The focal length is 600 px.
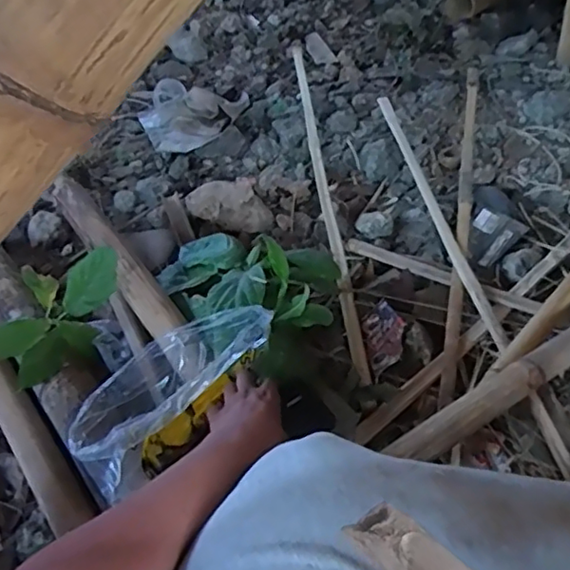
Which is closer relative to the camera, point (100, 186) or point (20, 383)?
point (20, 383)

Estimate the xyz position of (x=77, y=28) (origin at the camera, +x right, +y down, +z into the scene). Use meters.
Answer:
(-0.052, -0.064, 0.151)

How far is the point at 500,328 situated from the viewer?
2.934 ft

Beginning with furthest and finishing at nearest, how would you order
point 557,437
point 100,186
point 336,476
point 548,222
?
point 100,186 > point 548,222 > point 557,437 > point 336,476

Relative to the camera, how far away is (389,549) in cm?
31.0

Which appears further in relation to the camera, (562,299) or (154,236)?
(154,236)

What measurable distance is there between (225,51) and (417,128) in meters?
0.634

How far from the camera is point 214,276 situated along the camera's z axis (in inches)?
34.03

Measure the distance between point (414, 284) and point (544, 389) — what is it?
278 millimetres

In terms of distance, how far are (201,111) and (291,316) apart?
2.320ft

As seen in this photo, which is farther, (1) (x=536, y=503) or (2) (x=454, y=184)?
(2) (x=454, y=184)

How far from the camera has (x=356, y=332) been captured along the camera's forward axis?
3.053 feet

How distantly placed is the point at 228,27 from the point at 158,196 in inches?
30.36

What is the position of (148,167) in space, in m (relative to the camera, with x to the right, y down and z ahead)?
(-0.291, -0.250, 1.286)

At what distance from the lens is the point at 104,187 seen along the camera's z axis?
1245 millimetres

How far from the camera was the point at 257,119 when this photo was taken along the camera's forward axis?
1.351 m

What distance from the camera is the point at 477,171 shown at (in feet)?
3.736

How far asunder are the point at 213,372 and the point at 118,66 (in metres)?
0.555

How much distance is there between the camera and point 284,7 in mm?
1801

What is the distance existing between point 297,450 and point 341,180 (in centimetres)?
77.6

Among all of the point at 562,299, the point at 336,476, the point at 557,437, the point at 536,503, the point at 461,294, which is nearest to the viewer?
the point at 336,476

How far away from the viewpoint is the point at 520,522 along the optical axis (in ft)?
1.745

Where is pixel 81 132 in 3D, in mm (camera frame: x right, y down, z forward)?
(-60, -45, 177)
